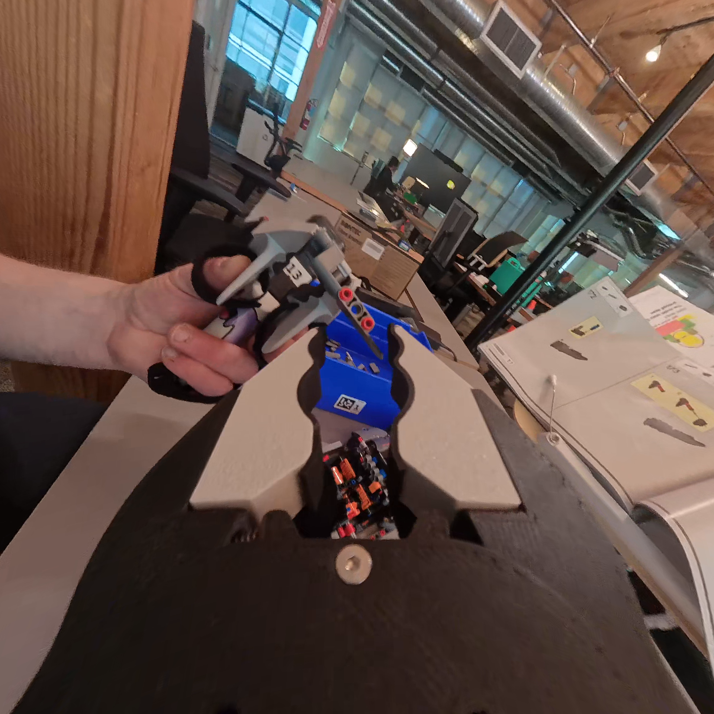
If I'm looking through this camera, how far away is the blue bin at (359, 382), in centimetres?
40.6 centimetres.
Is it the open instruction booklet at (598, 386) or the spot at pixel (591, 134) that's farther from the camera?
The spot at pixel (591, 134).
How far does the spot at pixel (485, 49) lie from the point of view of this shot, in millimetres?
3538 millimetres.
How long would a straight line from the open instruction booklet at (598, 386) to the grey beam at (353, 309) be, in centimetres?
38.9 centimetres.
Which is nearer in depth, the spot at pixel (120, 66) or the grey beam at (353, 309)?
The grey beam at (353, 309).
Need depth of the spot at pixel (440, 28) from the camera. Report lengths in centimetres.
424.8 centimetres.
